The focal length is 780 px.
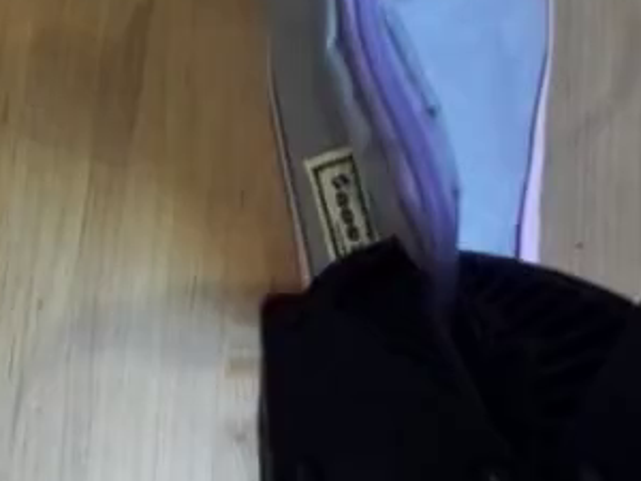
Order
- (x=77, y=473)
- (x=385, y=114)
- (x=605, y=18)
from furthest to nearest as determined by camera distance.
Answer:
(x=605, y=18), (x=77, y=473), (x=385, y=114)

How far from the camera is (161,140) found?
0.29 metres

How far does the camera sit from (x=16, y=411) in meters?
0.27

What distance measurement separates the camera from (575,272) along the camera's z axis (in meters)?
0.28

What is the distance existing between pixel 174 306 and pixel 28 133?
0.09 m

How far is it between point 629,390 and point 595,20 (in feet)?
0.68

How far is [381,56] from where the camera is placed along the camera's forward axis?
0.559ft

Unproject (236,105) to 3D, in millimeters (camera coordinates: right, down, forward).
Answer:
(-32, -50, 289)

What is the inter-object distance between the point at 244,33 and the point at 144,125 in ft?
0.17

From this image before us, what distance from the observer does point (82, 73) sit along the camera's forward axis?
0.29 m

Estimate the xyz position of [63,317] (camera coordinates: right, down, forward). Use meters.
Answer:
(-0.094, 0.028, 0.278)

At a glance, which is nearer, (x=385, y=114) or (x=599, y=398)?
(x=599, y=398)

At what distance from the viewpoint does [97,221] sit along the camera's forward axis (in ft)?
0.93

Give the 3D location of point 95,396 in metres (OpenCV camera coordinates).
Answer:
(-0.081, 0.056, 0.273)

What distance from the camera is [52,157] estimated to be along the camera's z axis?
28.6cm

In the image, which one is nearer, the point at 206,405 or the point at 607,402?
the point at 607,402

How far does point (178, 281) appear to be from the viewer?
0.916 feet

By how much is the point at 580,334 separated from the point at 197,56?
0.652 ft

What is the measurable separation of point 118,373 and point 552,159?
17.2 cm

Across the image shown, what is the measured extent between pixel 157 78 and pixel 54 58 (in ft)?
0.14

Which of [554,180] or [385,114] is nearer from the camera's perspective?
[385,114]

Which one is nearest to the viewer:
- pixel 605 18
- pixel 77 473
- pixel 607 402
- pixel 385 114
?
pixel 607 402

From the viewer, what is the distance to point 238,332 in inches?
10.88
